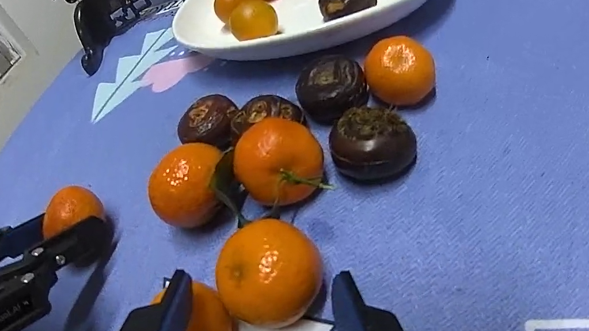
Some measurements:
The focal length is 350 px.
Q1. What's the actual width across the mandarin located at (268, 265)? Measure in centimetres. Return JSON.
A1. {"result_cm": 3.8}

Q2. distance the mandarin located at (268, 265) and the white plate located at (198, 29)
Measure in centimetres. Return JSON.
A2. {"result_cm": 25.8}

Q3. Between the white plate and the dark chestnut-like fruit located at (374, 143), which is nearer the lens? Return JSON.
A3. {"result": "dark chestnut-like fruit"}

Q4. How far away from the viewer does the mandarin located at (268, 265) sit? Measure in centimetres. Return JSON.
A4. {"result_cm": 11.6}

